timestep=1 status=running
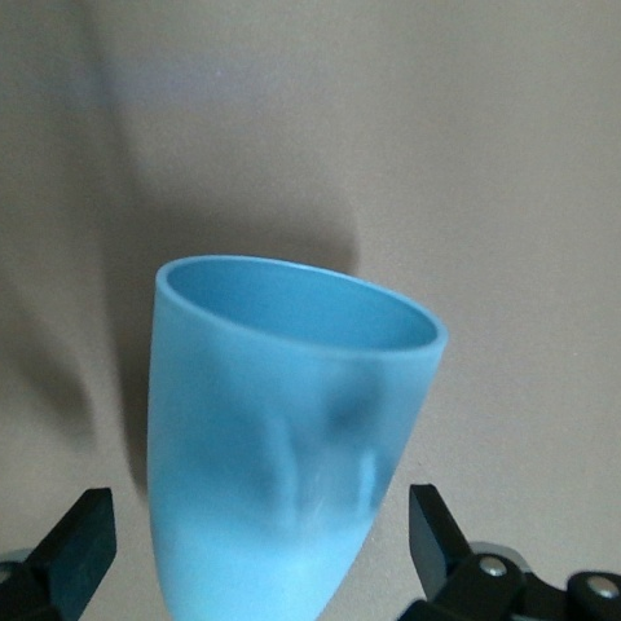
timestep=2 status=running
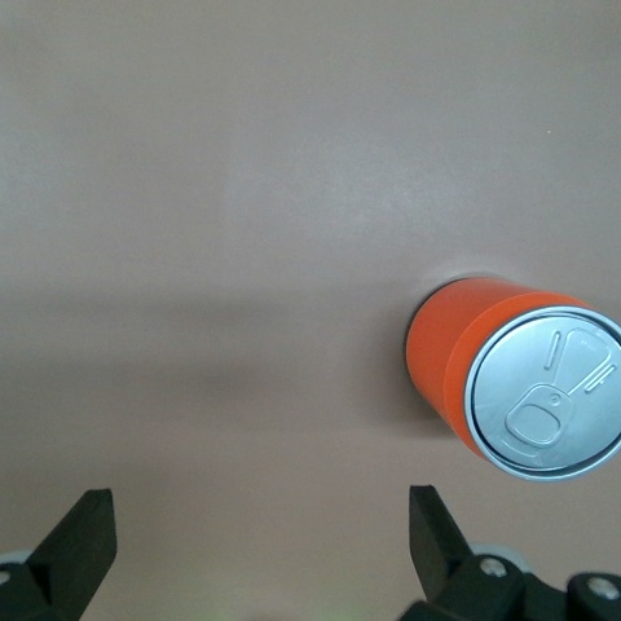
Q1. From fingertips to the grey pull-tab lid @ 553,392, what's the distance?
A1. 36.9 centimetres

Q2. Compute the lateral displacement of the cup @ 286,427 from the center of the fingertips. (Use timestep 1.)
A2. right by 0.8 centimetres

